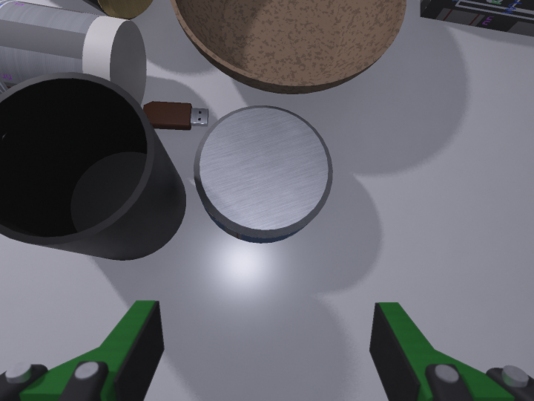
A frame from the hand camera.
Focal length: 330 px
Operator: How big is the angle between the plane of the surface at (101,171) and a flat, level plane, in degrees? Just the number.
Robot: 0
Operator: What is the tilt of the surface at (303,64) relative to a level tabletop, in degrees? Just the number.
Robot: 0
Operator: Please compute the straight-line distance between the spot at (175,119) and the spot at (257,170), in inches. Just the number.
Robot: 3.0
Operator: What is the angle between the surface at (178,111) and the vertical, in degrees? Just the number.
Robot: 90
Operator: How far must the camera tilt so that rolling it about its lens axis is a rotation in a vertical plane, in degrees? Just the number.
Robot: 75
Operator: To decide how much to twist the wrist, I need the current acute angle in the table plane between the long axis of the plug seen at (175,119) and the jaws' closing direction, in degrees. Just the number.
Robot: 0
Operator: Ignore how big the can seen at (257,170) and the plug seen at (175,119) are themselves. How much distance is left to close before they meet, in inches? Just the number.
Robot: 0.5
